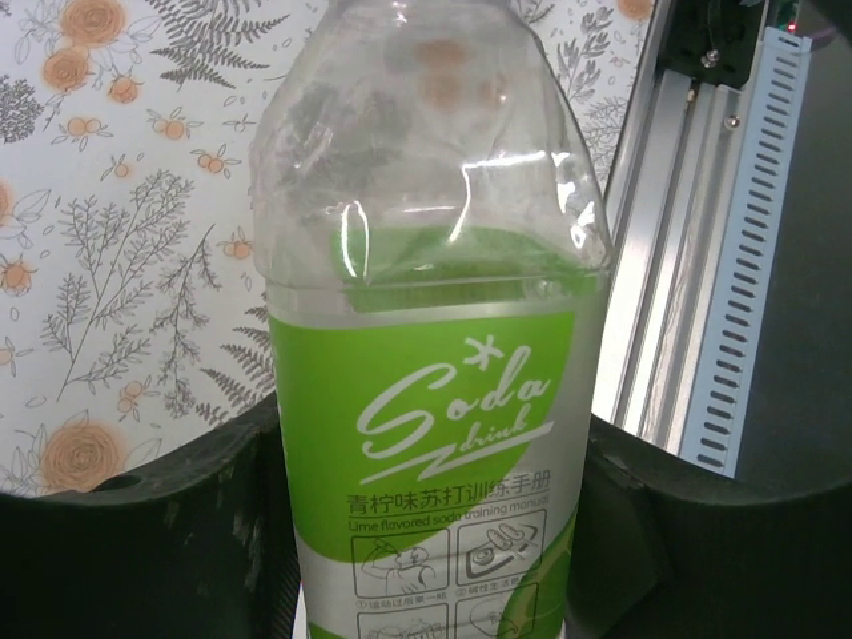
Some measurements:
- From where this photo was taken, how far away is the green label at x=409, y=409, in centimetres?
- 7.2 centimetres
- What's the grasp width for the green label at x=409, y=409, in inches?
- 1.6 inches
